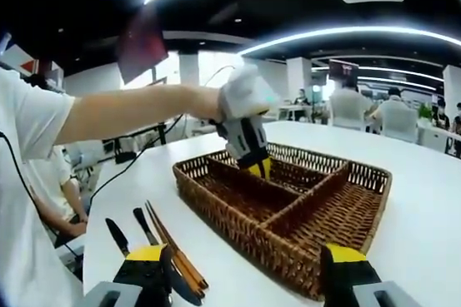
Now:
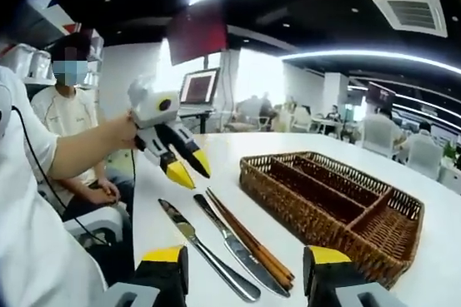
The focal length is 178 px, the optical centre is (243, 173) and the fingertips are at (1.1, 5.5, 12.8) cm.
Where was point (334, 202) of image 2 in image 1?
[266, 193]
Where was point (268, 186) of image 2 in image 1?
[191, 189]
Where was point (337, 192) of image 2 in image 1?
[268, 181]
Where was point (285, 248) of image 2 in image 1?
[204, 252]
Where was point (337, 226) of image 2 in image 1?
[248, 224]
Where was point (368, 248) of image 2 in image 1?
[287, 248]
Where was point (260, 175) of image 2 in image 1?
[184, 179]
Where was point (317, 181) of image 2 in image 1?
[247, 173]
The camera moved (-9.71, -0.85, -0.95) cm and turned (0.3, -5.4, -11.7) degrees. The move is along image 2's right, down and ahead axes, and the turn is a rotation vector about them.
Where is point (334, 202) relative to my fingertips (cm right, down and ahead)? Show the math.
Match in image 1: (266, 193)
Lens distortion: too large to triangulate
Estimated depth: about 26.3 cm
Right of the camera: about 15.1 cm
Down from the camera: about 4.8 cm
From the fingertips = (right, down, depth) - fingertips = (15.1, 4.8, 26.3) - (1.1, 5.5, 12.8) = (14.0, -0.7, 13.5) cm
Is that point where the fingertips would close? no
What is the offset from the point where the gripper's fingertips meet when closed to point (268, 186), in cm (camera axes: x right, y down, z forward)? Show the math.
Match in image 1: (191, 189)
Lens distortion: small
Without the rotation = (191, 189) rotated by (-0.3, 5.4, 11.7) degrees = (206, 181)
Disparity in x = 206 - 268 = -62 px
Pixels from centre = 206 - 243 = -37 px
Depth = (focal length * move right - pixels from centre * move ahead) / disparity = (178 * (-9.71) - (-37) * (-0.95)) / (-62) = (-1728.38 - 35.15) / (-62) = -1763.53 / (-62) = 28.4 cm
Right of the camera = (x - centre x) * depth / focal length = (268 - 243) * 28.4 / 178 = 4.0 cm
Down from the camera = (y - centre y) * depth / focal length = (186 - 173) * 28.4 / 178 = 2.1 cm
From the fingertips = (right, down, depth) - fingertips = (4.0, 2.1, 28.4) - (1.1, 5.5, 12.8) = (2.9, -3.4, 15.6) cm
Is that point where the fingertips would close? no
